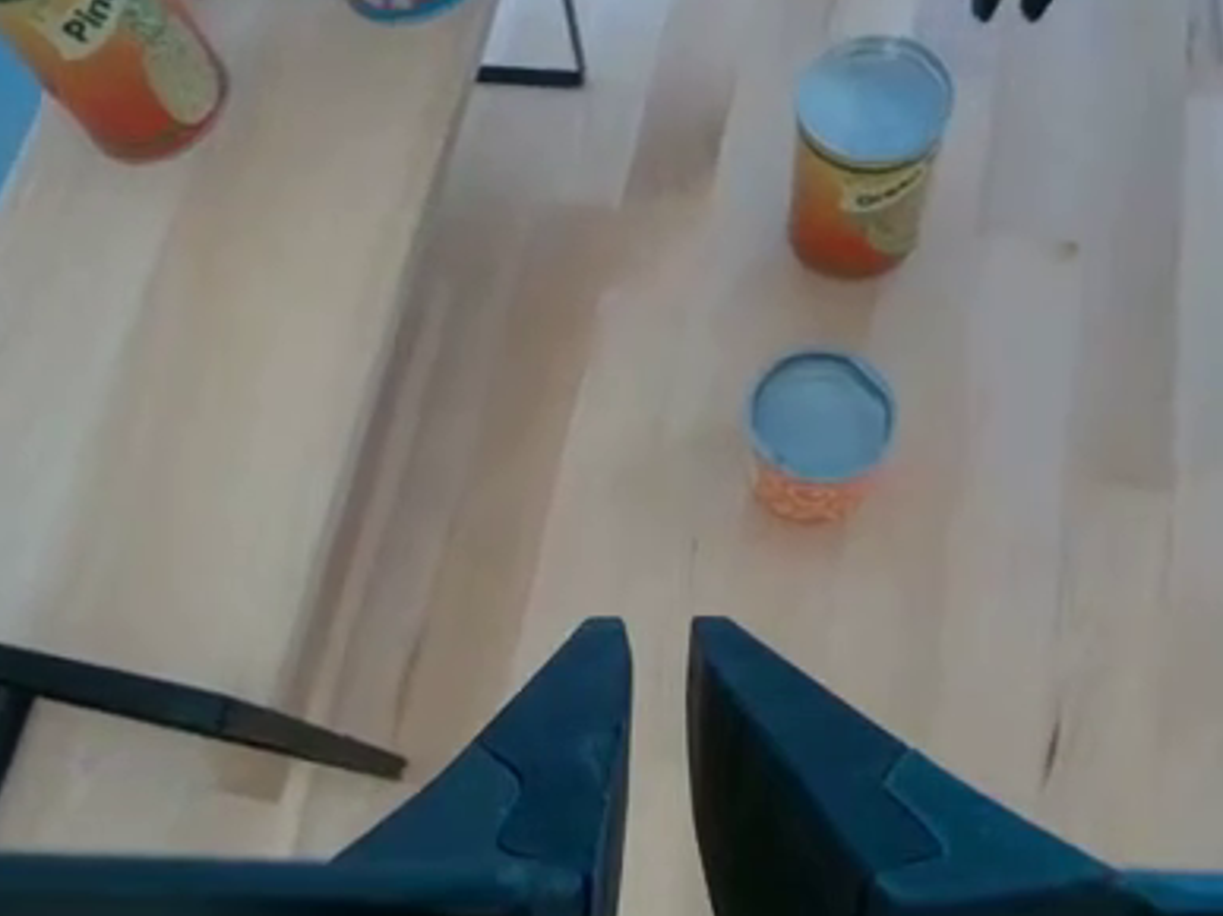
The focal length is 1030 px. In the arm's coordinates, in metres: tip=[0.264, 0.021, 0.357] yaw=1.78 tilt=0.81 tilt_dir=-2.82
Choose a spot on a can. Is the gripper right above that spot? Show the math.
Can: pixel (873, 99)
Spot straight below the gripper: (688, 899)
Gap right in the picture: about 0.100 m
Gap up in the picture: about 0.314 m
Picture right, in the arm's axes = (cos(yaw), sin(yaw)) = (cos(1.78), sin(1.78)) = (-0.208, 0.978)
Picture up, in the arm's axes = (-sin(yaw), cos(yaw)) = (-0.978, -0.208)
Move = gap right * picture right + gap up * picture up = 0.100 * (-0.208, 0.978) + 0.314 * (-0.978, -0.208) = (-0.328, 0.032) m
Goal = tip + move = (0.264, 0.021) + (-0.328, 0.032) = (-0.064, 0.053) m
Length of the move = sqrt((-0.328)^2 + 0.032^2) = 0.330 m
Lined up (within 0.02 m)? 0.330 >= 0.02, so no
